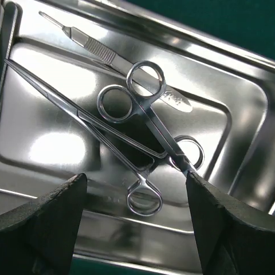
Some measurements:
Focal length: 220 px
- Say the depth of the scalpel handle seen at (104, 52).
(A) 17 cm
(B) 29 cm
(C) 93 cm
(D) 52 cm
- A
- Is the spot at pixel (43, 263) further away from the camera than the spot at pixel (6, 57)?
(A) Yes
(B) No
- B
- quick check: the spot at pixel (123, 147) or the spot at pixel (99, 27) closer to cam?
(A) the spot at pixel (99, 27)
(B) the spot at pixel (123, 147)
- A
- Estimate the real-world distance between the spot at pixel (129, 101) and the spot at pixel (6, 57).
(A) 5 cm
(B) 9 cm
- B
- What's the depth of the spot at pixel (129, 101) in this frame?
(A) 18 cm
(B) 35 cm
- A
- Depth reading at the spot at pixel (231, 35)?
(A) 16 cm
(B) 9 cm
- A
